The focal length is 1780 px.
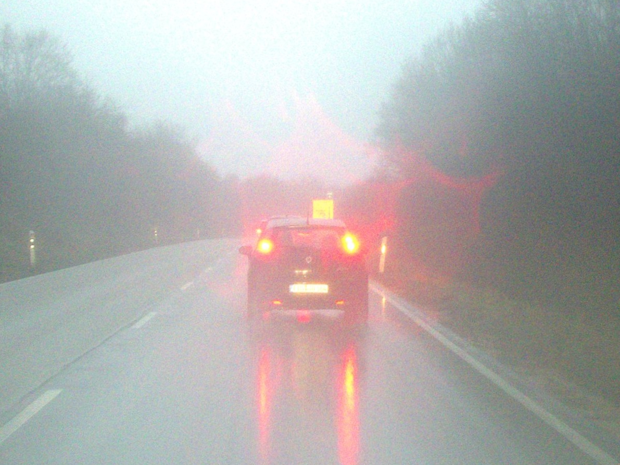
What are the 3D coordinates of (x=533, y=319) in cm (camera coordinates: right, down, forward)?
(302, 117, 2411)

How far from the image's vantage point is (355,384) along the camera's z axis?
23.4 metres

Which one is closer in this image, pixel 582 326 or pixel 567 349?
pixel 567 349

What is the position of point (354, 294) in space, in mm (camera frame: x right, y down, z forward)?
(585, 820, 23551)

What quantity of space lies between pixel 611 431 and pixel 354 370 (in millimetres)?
10613

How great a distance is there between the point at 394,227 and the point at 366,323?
2371 cm

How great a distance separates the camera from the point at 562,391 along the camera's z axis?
51.4 ft

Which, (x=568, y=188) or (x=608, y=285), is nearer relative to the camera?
(x=608, y=285)

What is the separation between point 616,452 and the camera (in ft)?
37.5

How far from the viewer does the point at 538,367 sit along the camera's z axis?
704 inches

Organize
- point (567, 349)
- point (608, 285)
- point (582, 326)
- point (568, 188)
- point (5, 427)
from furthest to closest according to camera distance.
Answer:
point (568, 188) → point (608, 285) → point (582, 326) → point (567, 349) → point (5, 427)

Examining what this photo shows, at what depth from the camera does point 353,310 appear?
924 inches

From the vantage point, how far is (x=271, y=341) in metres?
23.4

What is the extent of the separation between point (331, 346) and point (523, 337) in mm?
2675

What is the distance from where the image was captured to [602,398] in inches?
596

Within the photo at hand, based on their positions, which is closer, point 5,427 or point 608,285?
point 5,427

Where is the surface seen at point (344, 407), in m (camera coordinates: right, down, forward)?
(0.45, 2.29, 23.43)

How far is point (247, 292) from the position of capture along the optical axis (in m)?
23.4

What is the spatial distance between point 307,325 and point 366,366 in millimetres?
947

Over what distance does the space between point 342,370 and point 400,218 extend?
78.7ft

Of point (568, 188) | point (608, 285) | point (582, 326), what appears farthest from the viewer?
point (568, 188)

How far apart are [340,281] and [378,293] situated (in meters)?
0.52

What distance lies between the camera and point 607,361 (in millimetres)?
17289
